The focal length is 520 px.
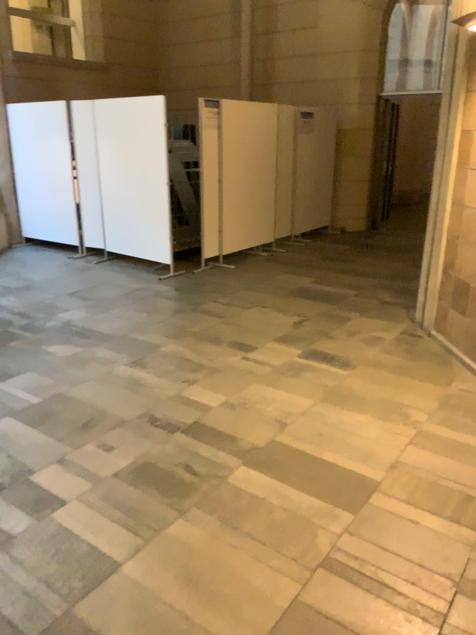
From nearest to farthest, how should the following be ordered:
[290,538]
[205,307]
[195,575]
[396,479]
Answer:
[195,575] → [290,538] → [396,479] → [205,307]

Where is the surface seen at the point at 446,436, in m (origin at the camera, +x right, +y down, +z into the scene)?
(1.13, 0.68, 2.82)

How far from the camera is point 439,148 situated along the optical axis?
4047 mm

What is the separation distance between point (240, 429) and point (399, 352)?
5.32 feet

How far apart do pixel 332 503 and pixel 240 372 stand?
140cm

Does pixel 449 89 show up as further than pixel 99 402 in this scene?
Yes

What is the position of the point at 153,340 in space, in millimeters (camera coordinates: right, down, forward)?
(-655, 230, 4113)

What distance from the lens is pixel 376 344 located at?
13.3ft

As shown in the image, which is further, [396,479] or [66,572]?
[396,479]

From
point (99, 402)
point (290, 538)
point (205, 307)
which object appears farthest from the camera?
point (205, 307)

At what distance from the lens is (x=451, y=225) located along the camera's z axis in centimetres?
395

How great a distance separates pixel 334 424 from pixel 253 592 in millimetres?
1252

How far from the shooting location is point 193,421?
2955 mm

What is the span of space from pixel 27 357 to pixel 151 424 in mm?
1397

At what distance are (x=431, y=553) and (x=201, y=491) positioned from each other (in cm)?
99

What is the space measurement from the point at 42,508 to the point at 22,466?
0.35 meters

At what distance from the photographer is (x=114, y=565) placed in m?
1.97

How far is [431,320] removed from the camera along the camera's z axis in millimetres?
4246

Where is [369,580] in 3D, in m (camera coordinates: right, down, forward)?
(0.49, 0.99, 1.92)

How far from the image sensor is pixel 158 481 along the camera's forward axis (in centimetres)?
244

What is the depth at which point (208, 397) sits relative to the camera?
3.23 meters

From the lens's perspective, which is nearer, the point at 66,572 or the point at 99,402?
the point at 66,572

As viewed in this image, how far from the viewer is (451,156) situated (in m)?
3.87
